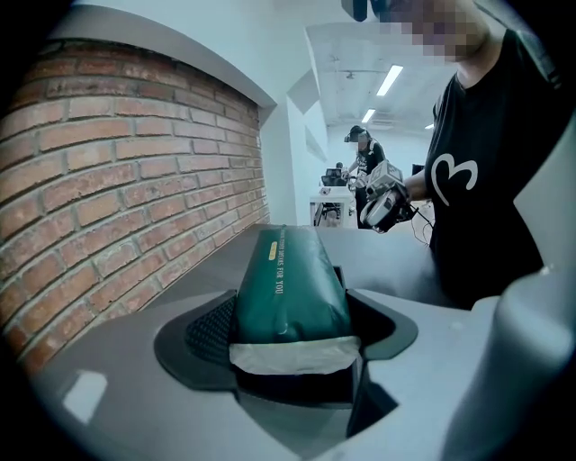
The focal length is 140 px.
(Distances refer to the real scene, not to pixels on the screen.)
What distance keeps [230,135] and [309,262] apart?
0.659 meters

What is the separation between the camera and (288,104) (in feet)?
2.047

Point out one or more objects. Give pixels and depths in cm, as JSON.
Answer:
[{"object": "packet", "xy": [289, 279], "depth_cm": 10.0}]

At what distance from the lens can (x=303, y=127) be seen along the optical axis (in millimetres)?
916

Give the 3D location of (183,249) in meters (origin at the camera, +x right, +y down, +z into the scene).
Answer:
(-0.333, 0.067, 0.361)

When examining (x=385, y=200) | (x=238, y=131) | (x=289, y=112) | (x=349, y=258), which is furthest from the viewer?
(x=289, y=112)

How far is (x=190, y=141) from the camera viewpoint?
341 mm

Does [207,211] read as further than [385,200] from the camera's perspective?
Yes

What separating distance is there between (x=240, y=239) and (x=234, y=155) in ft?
1.255

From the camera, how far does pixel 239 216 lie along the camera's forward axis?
24.79 inches

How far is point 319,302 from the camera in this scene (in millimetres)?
83

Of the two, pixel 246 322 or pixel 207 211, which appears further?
pixel 207 211

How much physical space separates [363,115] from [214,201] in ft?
18.425

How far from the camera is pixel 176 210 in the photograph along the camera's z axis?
336 mm

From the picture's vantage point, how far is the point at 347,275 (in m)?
0.336

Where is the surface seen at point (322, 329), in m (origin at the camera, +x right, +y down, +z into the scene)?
(0.020, 0.061, 0.069)

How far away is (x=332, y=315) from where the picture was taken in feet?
0.250

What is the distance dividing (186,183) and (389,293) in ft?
2.104
